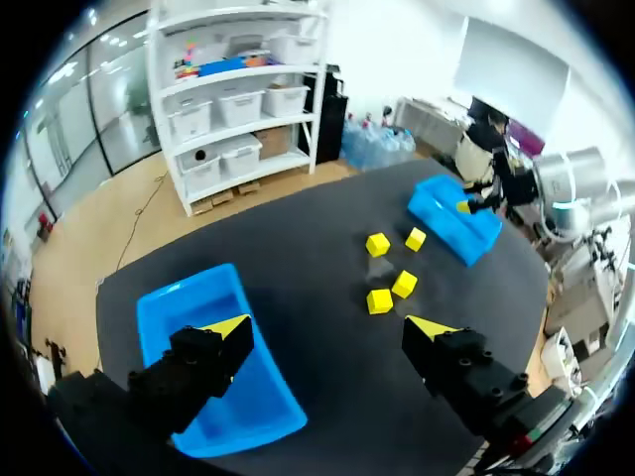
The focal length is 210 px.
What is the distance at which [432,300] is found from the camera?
13.45 inches

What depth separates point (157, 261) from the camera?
31.5 centimetres

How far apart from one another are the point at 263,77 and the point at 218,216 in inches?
47.01

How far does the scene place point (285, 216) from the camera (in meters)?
0.43

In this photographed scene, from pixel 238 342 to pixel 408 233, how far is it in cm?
42.9

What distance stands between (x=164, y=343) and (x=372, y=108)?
2.61m

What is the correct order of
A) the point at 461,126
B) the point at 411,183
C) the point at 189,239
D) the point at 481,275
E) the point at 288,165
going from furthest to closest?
the point at 461,126, the point at 288,165, the point at 411,183, the point at 481,275, the point at 189,239

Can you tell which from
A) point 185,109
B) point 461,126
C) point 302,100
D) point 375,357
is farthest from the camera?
point 461,126

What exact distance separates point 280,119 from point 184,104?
2.365 ft

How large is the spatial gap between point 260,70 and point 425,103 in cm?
202.0

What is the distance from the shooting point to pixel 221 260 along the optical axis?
34.3 cm

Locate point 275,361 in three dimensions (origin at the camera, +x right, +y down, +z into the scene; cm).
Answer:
(-7.3, 16.7, 25.3)

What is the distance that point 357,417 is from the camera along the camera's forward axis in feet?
0.69

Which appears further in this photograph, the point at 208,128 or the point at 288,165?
the point at 288,165

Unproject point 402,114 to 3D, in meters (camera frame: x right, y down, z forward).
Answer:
(1.000, -1.706, 2.277)

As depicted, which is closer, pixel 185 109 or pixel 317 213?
pixel 317 213

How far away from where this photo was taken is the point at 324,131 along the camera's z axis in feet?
5.33

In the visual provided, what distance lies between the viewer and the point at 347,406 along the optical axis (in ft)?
0.73

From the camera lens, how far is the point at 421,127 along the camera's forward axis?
99.01 inches

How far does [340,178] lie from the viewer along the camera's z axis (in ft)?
5.89

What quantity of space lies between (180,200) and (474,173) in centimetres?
244.2

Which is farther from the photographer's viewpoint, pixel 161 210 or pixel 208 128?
pixel 161 210

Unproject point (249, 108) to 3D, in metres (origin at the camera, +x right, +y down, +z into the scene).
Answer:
(-0.500, -0.863, 1.077)
